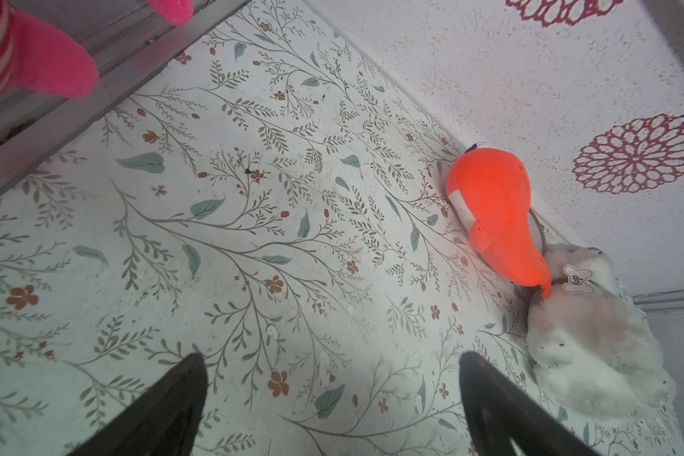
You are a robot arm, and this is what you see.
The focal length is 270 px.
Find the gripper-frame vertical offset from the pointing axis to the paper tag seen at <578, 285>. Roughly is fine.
It's 169 mm down.
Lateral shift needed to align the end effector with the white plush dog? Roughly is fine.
Roughly 307 mm right for the white plush dog.
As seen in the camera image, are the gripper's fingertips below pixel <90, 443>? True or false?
False.
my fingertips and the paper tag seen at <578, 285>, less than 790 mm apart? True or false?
True.
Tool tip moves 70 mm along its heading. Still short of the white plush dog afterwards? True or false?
True.
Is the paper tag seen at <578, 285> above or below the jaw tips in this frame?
The paper tag seen at <578, 285> appears above the jaw tips in the frame.
